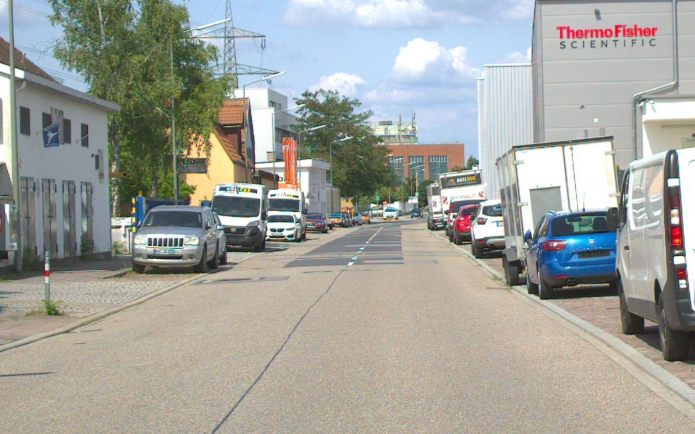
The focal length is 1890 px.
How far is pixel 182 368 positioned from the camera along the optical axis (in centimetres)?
1833

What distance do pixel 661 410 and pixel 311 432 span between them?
115 inches

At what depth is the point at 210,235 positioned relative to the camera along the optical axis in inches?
1886

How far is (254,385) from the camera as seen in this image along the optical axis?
16112 millimetres

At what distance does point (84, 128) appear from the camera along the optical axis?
5164cm

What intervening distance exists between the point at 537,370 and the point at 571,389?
1631mm

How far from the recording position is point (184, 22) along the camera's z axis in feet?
247

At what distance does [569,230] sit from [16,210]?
52.1ft

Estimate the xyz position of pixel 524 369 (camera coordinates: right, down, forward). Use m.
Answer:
(1.62, 1.39, 17.29)

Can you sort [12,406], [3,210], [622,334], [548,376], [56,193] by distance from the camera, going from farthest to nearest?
1. [56,193]
2. [3,210]
3. [622,334]
4. [548,376]
5. [12,406]

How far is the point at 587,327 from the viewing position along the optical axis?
2283cm

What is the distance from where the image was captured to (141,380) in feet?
56.3

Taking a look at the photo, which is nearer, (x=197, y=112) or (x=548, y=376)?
(x=548, y=376)

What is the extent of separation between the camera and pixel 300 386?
15.8 m

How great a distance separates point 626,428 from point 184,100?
6537 cm

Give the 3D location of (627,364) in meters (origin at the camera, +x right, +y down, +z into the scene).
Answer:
(2.63, 1.37, 17.66)

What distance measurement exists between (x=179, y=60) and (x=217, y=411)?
6189cm

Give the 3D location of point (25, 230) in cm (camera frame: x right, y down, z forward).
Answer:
(-711, 29, 4201)

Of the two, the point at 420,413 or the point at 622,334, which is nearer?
the point at 420,413

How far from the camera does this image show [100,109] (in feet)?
177

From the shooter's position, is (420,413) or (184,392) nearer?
(420,413)

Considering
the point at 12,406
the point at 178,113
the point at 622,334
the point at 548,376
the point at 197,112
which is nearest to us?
the point at 12,406

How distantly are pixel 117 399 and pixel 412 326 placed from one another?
28.6 feet
